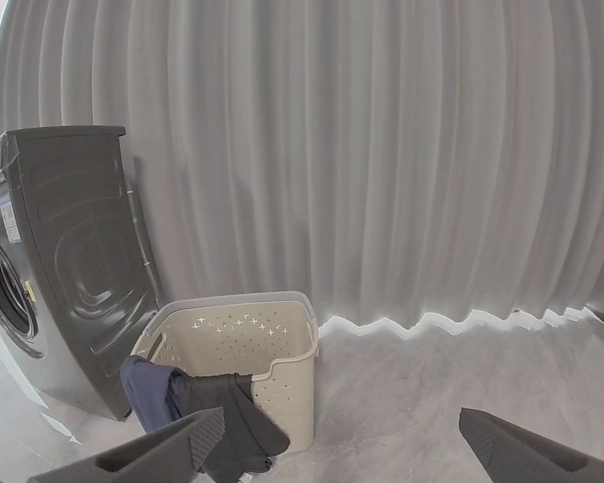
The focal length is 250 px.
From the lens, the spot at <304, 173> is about 84.0 cm away.
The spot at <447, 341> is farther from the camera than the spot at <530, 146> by 18.9 cm.
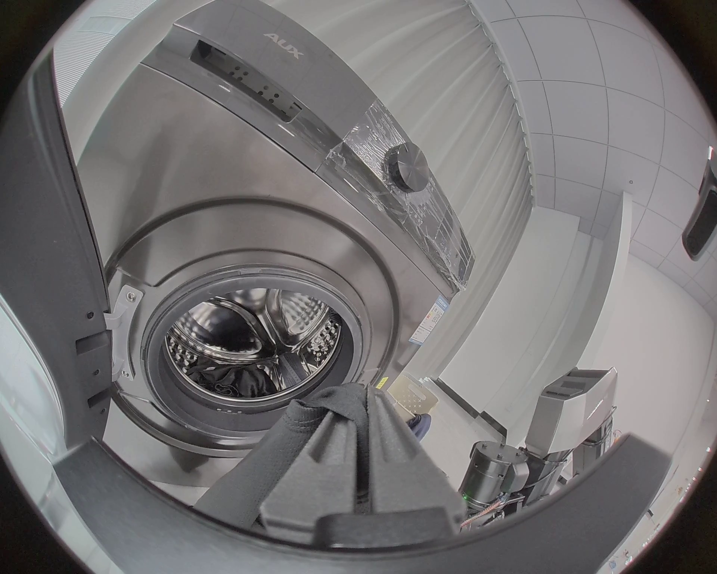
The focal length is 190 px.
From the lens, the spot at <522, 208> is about 178.4 cm away.
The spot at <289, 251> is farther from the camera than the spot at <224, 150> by 7.8 cm.
